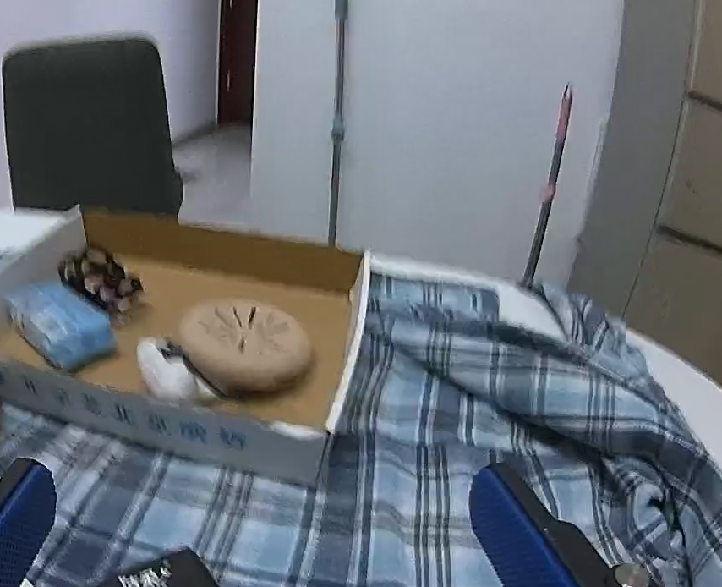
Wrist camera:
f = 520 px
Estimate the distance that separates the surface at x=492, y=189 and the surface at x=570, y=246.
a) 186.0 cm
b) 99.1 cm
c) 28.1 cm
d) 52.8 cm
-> c) 28.1 cm
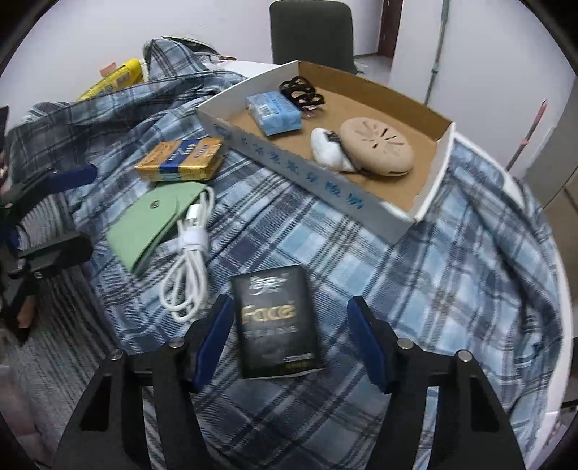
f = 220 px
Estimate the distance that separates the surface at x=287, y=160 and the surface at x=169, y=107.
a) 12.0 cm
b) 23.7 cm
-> b) 23.7 cm
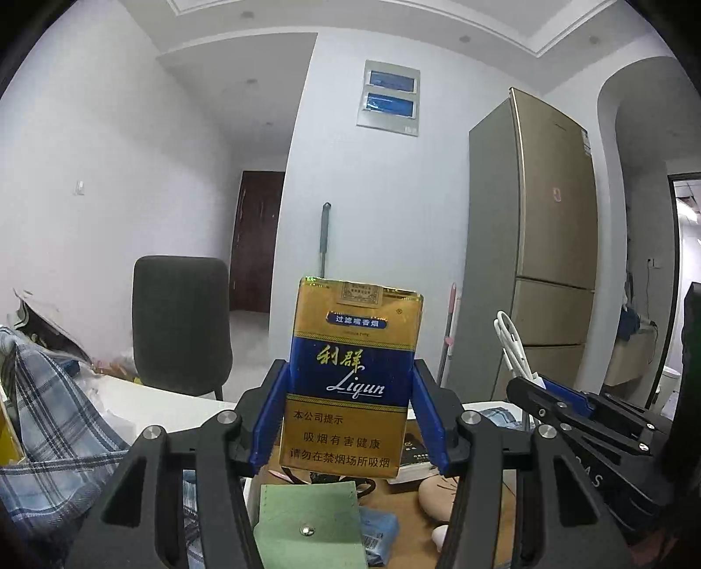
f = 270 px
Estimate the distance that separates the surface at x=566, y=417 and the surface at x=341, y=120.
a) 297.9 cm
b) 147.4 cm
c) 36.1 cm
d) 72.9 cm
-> b) 147.4 cm
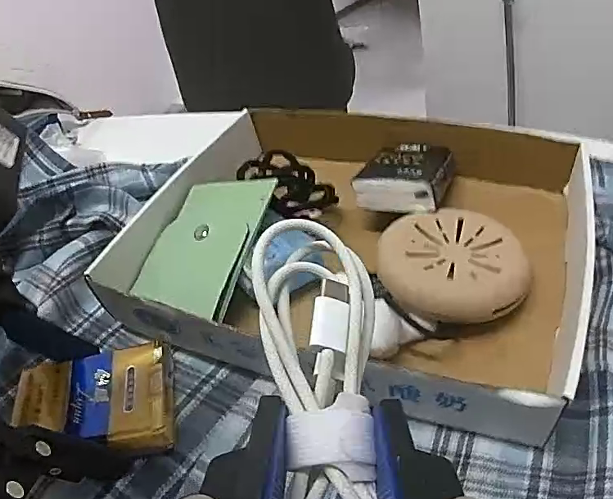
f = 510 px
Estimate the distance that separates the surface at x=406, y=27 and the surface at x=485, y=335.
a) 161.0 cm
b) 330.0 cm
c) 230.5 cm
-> b) 330.0 cm
